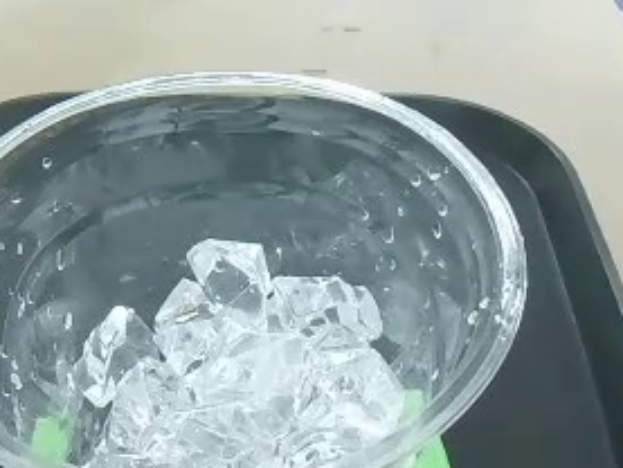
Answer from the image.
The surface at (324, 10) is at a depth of 0.46 m.
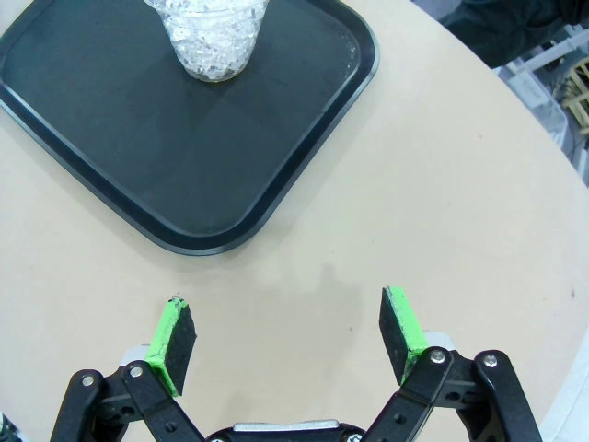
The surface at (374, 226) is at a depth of 0.26 m.
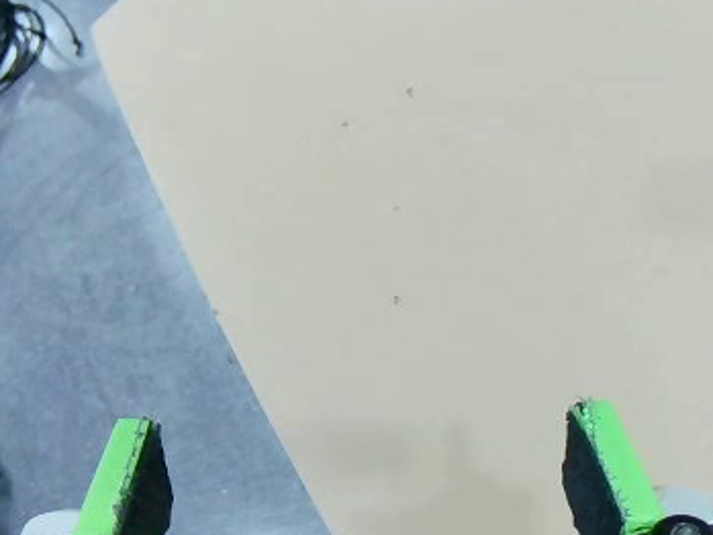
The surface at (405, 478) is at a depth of 0.32 m.
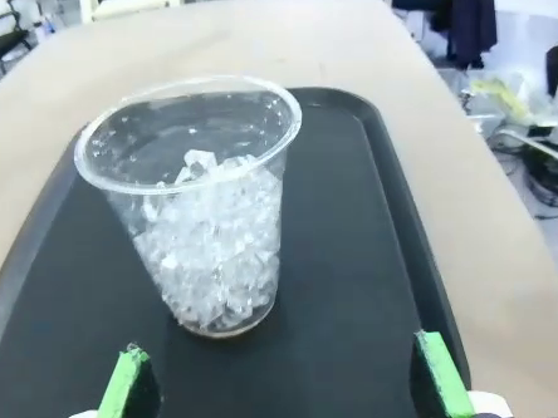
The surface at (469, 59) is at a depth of 2.44 m.
